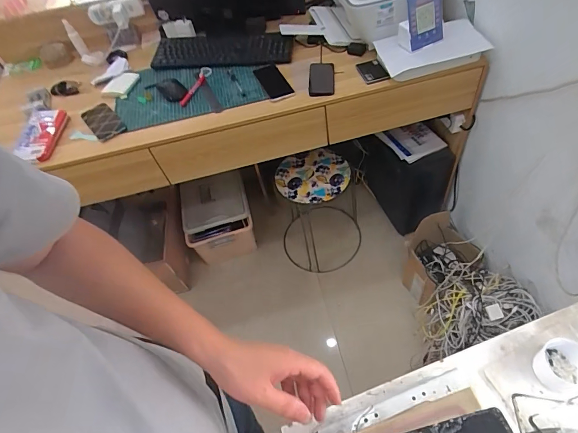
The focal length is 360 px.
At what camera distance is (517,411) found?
484mm

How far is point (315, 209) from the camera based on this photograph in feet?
5.461

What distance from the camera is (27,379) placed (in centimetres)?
22.3

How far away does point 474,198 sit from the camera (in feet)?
3.955

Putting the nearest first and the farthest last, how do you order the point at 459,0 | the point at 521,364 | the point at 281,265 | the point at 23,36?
1. the point at 521,364
2. the point at 459,0
3. the point at 23,36
4. the point at 281,265

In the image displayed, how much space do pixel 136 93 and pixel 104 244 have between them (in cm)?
83.9

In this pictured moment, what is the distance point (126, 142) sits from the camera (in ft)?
3.215

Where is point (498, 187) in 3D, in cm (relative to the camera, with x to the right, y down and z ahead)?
(65.7, -9.2, 106.0)

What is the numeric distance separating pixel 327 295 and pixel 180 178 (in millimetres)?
754

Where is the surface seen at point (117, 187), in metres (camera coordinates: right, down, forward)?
(-0.492, -0.085, 1.092)

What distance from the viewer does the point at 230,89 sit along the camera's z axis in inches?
41.85

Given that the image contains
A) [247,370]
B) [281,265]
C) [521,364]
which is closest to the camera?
[247,370]

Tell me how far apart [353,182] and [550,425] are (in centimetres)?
129.6

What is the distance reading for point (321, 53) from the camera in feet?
3.398

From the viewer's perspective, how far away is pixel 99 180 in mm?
1074

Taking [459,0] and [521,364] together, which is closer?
[521,364]

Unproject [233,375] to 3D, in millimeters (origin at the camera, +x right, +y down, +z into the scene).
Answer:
(-54, 160, 364)

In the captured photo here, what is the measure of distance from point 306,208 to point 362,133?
2.155 feet

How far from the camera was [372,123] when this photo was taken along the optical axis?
3.381 ft

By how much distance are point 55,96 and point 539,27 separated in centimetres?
145.4

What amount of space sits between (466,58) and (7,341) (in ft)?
3.358

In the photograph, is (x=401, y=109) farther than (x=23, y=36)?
No

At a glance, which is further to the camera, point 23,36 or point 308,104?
point 23,36
